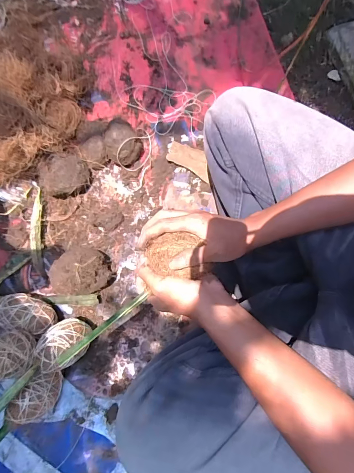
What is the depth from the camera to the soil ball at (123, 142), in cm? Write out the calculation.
Edges: (122, 119), (122, 166)
True size across the view ~ 9.3 cm
Apparent size = 166 - 119 = 47 px
Focal length ~ 300 px
Distance from the camera = focal length * true size / apparent size = 300 * 9.3 / 47 = 59.4 cm
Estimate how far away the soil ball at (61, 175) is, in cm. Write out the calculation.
Edges: (37, 175), (91, 175)
True size across the view ~ 10.5 cm
Apparent size = 91 - 37 = 54 px
Distance from the camera = focal length * true size / apparent size = 300 * 10.5 / 54 = 58.3 cm
